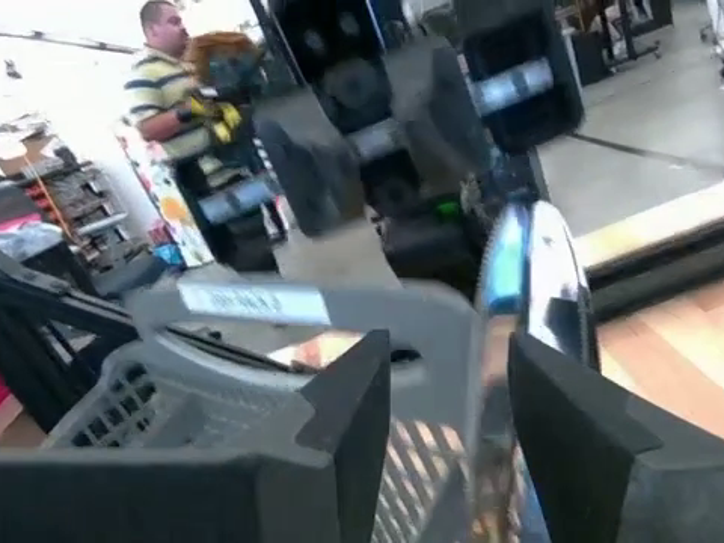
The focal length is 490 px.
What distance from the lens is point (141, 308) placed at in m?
0.281

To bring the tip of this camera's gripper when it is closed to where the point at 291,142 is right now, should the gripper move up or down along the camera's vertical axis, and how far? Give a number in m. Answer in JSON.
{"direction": "up", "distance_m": 0.071}

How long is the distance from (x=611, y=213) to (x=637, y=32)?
3644 mm

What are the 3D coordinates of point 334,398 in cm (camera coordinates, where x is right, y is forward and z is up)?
(-0.4, 7.2, -1.8)

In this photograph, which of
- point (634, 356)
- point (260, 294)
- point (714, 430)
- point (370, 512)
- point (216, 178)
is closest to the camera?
point (370, 512)

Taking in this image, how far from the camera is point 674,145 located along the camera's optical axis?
2652 mm

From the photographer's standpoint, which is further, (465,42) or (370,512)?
(465,42)

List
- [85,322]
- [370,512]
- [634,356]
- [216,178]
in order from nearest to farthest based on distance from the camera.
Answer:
[370,512] → [216,178] → [634,356] → [85,322]

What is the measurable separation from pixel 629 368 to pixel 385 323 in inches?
11.06

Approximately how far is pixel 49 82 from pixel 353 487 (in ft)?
16.748

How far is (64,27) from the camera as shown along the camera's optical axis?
419.5cm

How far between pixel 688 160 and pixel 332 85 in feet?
9.279

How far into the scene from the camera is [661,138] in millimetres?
2861

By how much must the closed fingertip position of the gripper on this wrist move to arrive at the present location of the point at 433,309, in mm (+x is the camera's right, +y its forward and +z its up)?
(1, 35, 7)

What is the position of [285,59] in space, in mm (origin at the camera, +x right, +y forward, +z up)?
(-33, 218, 93)

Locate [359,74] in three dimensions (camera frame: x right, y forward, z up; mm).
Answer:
(-1, 212, 85)

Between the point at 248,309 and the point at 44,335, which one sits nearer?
the point at 248,309

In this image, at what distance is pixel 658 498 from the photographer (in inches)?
2.02

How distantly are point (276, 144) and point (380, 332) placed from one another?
0.434ft

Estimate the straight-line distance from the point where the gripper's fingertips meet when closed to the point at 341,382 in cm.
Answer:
3.8

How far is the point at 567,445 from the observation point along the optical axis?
0.073 metres

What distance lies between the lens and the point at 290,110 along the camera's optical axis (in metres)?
0.210

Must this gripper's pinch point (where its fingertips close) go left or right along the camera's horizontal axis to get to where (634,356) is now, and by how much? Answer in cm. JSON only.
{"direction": "right", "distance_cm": 18.9}

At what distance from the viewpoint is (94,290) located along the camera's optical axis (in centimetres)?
205.6

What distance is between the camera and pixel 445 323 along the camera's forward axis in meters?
0.142

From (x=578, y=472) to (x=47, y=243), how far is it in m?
2.082

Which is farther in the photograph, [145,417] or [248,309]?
[145,417]
